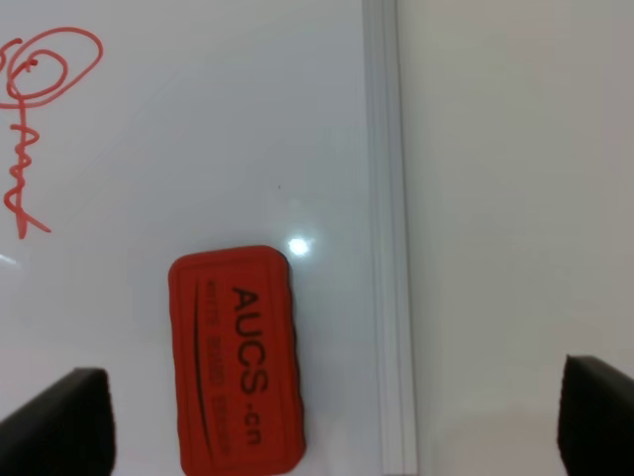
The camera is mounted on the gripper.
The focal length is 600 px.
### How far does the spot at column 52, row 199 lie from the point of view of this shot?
~12.6 inches

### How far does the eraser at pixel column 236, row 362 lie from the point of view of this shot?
~11.0 inches

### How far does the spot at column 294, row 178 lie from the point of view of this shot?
~12.4 inches

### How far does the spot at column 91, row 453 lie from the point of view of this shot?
~4.2 inches

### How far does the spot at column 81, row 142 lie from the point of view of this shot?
~12.7 inches

